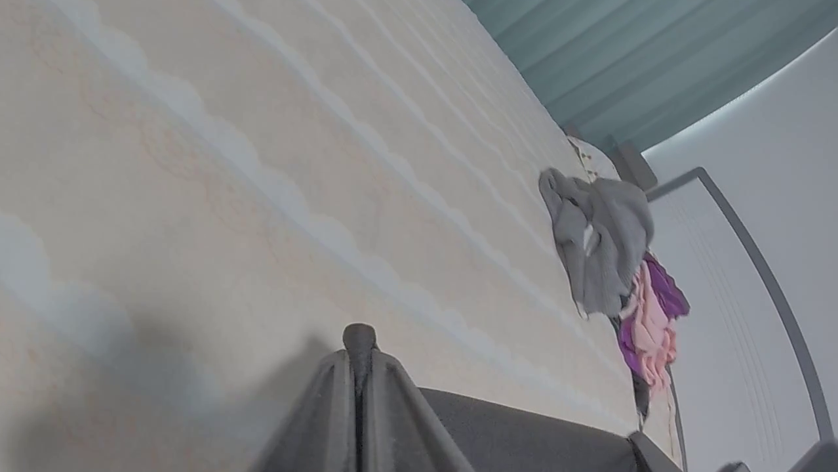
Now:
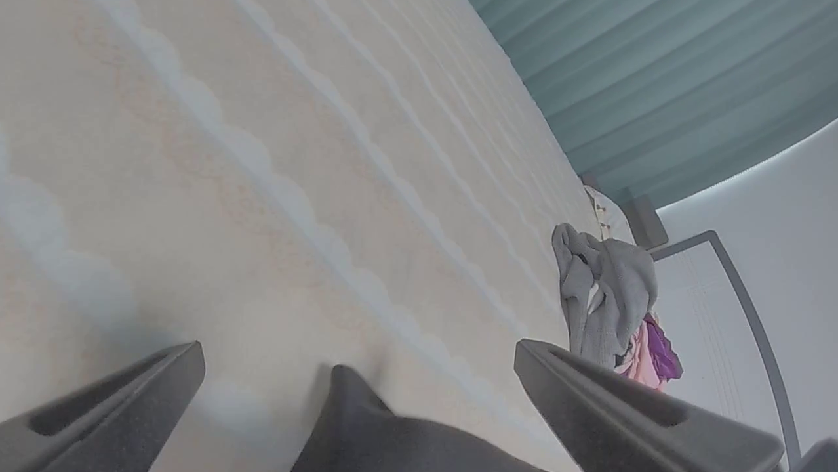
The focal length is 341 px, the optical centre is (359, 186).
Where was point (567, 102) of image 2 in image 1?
[540, 55]
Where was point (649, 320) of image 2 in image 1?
[649, 258]
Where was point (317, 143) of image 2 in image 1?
[258, 86]
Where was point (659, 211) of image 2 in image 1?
[644, 154]
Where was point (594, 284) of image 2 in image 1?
[588, 226]
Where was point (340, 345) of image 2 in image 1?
[303, 300]
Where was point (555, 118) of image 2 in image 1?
[530, 72]
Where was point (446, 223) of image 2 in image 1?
[419, 167]
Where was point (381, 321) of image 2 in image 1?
[351, 271]
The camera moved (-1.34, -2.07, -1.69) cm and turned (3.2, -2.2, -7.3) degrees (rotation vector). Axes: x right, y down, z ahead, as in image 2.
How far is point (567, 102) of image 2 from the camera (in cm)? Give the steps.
In image 1: (540, 55)
Lens distortion: too large to triangulate
Depth ≈ 133.5 cm
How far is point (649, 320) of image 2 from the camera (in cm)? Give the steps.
In image 1: (649, 258)
Lens distortion: too large to triangulate
Depth ≈ 48.1 cm
